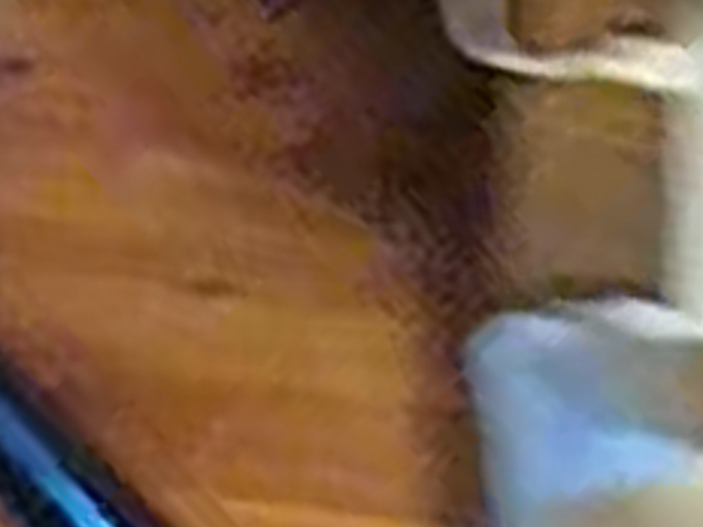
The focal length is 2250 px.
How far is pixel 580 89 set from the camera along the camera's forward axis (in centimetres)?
75.6

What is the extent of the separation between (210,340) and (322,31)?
230 millimetres

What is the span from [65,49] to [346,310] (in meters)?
0.26

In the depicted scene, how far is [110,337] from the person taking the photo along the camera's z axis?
61.81 inches

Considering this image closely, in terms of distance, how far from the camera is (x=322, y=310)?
1.53m

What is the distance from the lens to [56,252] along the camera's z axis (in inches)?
61.60

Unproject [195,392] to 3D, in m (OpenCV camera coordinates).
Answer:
(-0.108, 0.089, 1.556)

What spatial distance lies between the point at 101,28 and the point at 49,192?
0.12 m

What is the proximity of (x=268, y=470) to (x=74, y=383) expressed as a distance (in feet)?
0.51

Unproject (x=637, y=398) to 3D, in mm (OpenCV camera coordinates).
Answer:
(92, 43, 720)

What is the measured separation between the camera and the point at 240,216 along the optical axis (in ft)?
5.03

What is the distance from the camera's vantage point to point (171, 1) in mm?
1505

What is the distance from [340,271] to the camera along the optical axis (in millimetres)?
1526

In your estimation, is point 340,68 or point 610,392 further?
point 340,68

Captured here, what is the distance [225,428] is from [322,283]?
0.400 feet

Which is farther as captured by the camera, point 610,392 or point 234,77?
point 234,77

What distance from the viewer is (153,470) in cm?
157.7

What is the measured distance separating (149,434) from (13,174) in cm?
20.4

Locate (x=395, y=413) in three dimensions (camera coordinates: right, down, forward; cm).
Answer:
(3.0, 10.2, 153.6)

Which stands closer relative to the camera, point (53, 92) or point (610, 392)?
point (610, 392)

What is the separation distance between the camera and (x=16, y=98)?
1536 mm
